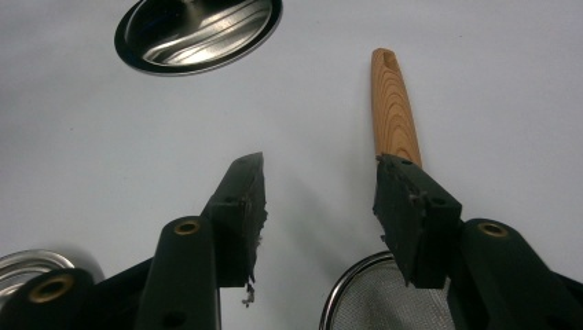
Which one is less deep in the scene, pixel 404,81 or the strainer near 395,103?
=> strainer near 395,103
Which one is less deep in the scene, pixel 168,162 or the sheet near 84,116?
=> pixel 168,162
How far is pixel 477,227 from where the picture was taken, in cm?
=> 6.8
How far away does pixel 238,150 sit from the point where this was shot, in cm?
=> 18.3
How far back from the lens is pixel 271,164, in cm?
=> 17.5
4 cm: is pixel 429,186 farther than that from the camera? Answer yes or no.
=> yes
